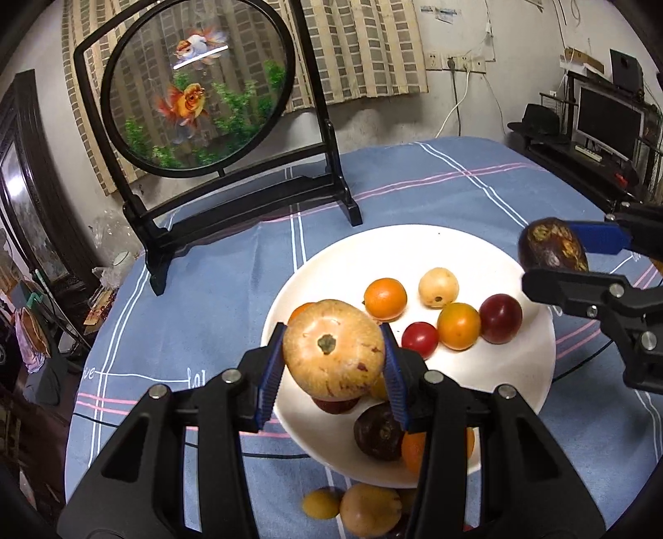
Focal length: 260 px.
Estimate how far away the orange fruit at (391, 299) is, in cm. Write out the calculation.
Real size ≈ 3.8 cm
Edges: (364, 299), (407, 299)
Size in the image = 407 - 364 = 43 px
Depth = focal length * real size / size in the image = 260 * 3.8 / 43 = 23.0 cm
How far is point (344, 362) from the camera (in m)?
0.089
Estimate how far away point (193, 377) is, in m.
0.215
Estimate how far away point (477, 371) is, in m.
0.171
